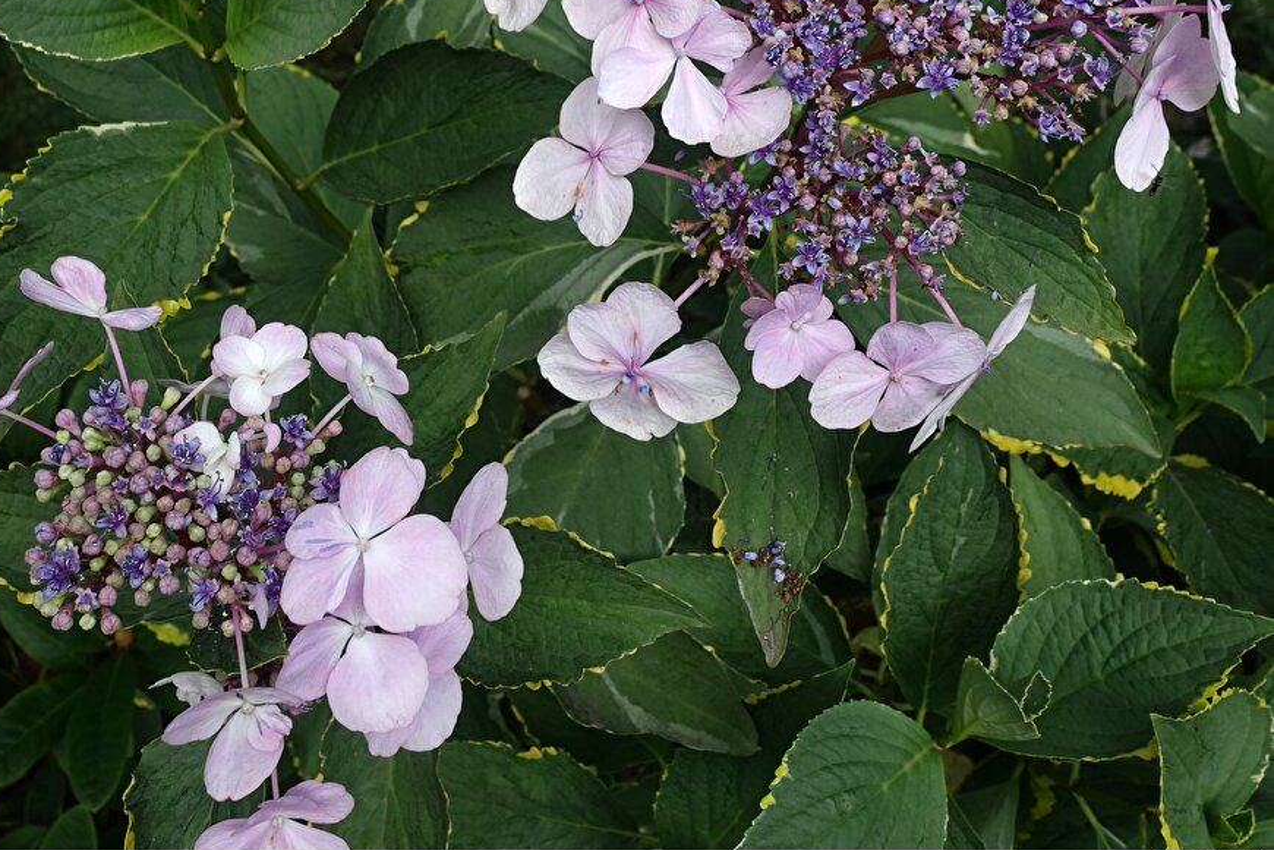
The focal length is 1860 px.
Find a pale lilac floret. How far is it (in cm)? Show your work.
Location: (630, 368)
Opposite edges: (558, 334), (734, 403)
Size in pixels = √((734 - 558)² + (403 - 334)²) = 189 px
True size ≈ 4.0 cm
Depth = focal length · true size / size in pixels = 1860 · 4.0 / 189 = 39.4 cm
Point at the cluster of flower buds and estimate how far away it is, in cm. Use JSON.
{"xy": [823, 52], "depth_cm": 37.6}
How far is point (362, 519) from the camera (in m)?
0.355
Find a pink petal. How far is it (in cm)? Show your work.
Location: (413, 575)
Opposite edges: (388, 630), (437, 519)
Size in pixels = √((437 - 388)² + (630 - 519)²) = 121 px
True size ≈ 2.3 cm
Depth = focal length · true size / size in pixels = 1860 · 2.3 / 121 = 35.4 cm
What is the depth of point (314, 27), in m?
0.420
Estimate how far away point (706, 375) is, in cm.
39.1
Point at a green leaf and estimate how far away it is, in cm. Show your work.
Location: (776, 485)
Opposite edges: (735, 307), (776, 664)
Size in pixels = √((776 - 735)² + (664 - 307)²) = 359 px
True size ≈ 7.9 cm
Depth = focal length · true size / size in pixels = 1860 · 7.9 / 359 = 40.9 cm
